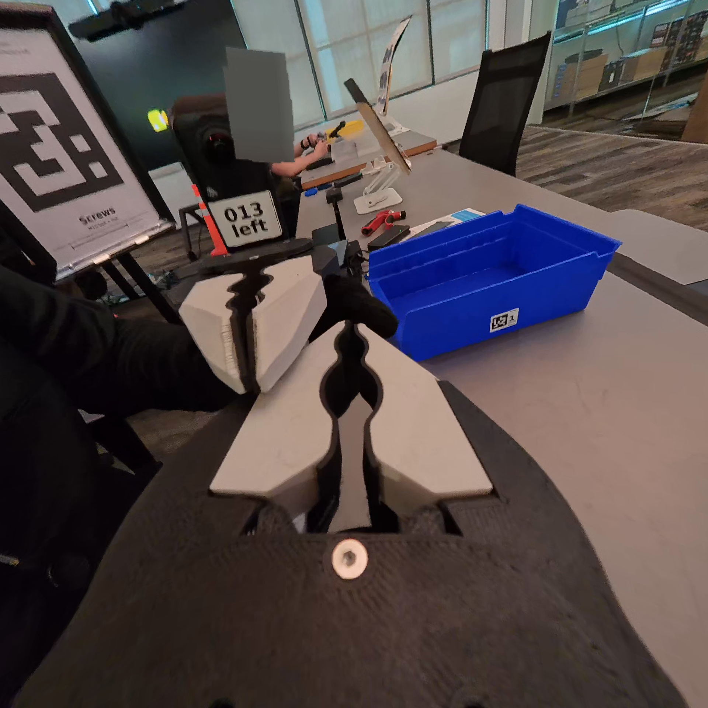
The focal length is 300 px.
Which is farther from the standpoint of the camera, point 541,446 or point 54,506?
point 541,446

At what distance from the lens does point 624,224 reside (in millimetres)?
578

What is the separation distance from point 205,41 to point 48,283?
11.107 feet

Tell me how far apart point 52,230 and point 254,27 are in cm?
484.3

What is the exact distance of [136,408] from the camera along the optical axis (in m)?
0.37

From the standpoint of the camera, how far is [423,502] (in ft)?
0.21

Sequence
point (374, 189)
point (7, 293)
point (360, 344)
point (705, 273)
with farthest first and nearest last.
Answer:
point (374, 189), point (705, 273), point (7, 293), point (360, 344)

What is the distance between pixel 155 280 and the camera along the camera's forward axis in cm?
316.3

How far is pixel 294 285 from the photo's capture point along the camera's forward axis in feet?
0.38

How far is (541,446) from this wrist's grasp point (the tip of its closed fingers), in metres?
0.28

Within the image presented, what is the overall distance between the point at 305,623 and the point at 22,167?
0.69m

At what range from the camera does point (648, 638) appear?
203mm

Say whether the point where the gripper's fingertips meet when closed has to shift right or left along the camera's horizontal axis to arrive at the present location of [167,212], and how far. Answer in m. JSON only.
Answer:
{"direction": "left", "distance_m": 0.384}

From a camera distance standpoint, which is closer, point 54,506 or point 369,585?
point 369,585

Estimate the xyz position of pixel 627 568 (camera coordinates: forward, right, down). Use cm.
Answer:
(23.0, 21.2, 16.6)

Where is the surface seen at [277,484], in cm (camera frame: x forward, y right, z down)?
(6.4, -1.7, 2.8)

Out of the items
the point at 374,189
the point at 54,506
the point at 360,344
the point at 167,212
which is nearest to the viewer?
the point at 360,344

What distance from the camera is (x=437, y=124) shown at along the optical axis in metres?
4.22

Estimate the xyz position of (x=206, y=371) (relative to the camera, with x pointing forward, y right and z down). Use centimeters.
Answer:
(32.4, -16.0, 1.9)

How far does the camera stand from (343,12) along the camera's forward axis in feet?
11.66

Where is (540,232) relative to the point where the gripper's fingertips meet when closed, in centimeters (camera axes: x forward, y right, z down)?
(33.1, 30.3, -18.3)

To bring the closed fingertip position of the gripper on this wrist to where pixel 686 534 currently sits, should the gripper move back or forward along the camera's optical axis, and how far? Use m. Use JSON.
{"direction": "forward", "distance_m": 0.084}

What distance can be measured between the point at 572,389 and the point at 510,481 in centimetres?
36.2

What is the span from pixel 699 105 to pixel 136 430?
14.726ft

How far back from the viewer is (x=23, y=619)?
19.0cm

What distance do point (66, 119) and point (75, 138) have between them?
2.4 centimetres

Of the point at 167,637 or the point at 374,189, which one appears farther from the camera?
the point at 374,189
